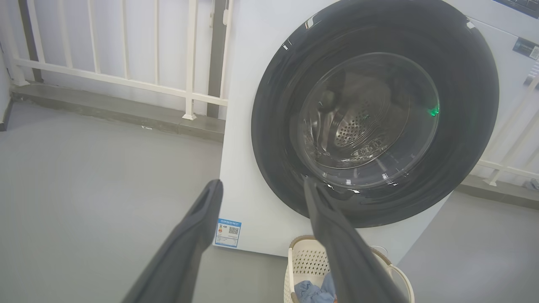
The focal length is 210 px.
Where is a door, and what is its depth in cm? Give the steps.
Position in the image: (269, 139)
Endpoints: (252, 114), (496, 114)
Apparent size = 496 - 252 = 244 px
Physical size ≈ 47.6 cm
Distance from the camera = focal length · physical size / apparent size = 210 · 47.6 / 244 = 41.0 cm
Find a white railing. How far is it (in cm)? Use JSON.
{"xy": [126, 80], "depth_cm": 127.1}
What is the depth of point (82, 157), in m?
0.908
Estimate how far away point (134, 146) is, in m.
1.089
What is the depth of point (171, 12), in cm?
111.7
